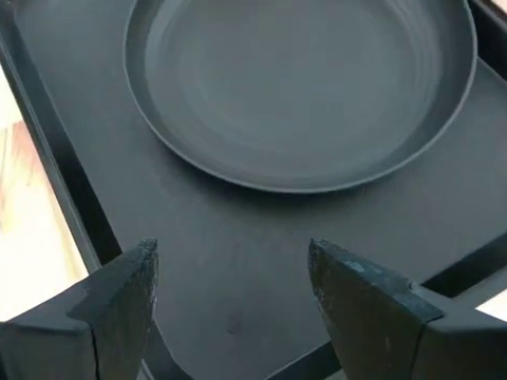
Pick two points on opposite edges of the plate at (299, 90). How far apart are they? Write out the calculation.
Real span ≈ 22.7 cm
Edges: (136, 96), (466, 96)
Span in pixels = 466 - 136 = 330 px
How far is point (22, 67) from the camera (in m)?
0.310
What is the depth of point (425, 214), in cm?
23.7
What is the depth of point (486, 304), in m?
0.214
